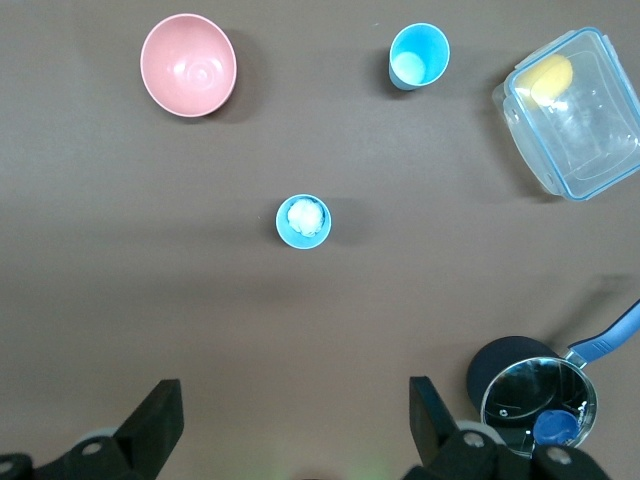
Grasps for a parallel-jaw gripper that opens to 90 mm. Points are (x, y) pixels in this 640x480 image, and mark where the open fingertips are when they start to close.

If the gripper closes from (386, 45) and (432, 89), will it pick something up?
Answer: Yes

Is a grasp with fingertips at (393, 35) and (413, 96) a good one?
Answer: Yes

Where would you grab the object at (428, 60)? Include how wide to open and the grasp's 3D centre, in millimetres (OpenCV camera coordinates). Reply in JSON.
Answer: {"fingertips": [[387, 46], [436, 84]], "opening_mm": 90, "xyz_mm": [132, -257, 562]}

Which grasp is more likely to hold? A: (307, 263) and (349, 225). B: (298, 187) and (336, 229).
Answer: B

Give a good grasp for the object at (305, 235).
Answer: [[273, 218], [324, 244]]

